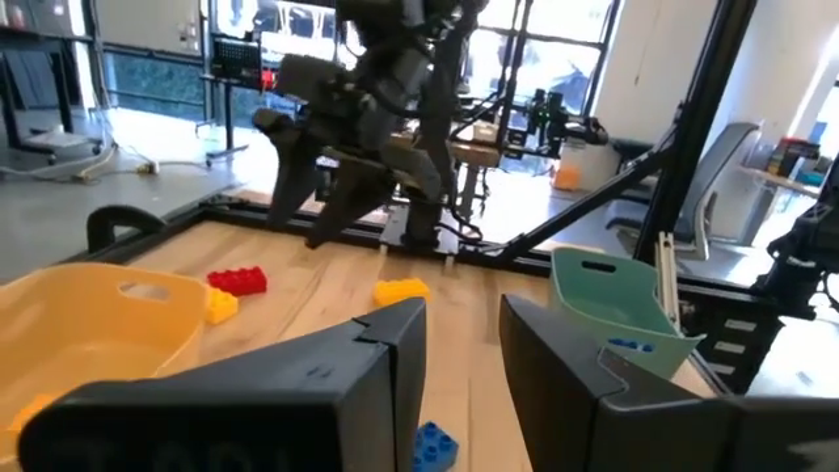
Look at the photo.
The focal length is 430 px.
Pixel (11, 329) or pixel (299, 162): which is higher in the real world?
Pixel (299, 162)
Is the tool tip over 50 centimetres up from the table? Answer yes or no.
No
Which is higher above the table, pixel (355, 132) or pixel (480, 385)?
Pixel (355, 132)
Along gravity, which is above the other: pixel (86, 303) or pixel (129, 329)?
Pixel (86, 303)
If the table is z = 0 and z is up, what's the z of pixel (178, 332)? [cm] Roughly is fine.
3 centimetres
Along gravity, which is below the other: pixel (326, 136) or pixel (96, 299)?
Pixel (96, 299)
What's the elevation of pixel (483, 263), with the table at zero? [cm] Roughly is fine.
0 centimetres
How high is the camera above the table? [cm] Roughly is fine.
29 centimetres
